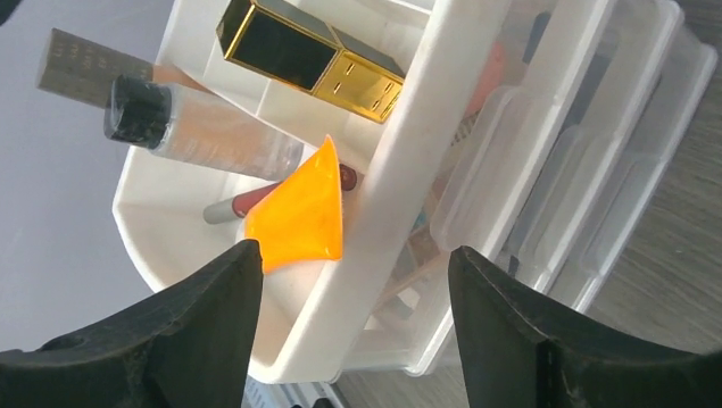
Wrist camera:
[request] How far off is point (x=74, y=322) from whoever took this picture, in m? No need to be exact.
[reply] Roughly 0.58 m.
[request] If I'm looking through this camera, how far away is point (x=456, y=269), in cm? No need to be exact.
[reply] 14 cm.
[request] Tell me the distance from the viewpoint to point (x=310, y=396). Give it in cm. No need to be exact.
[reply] Approximately 54 cm.
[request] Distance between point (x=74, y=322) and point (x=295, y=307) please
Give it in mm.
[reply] Just about 465 mm.
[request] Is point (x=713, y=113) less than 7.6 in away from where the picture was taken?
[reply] no
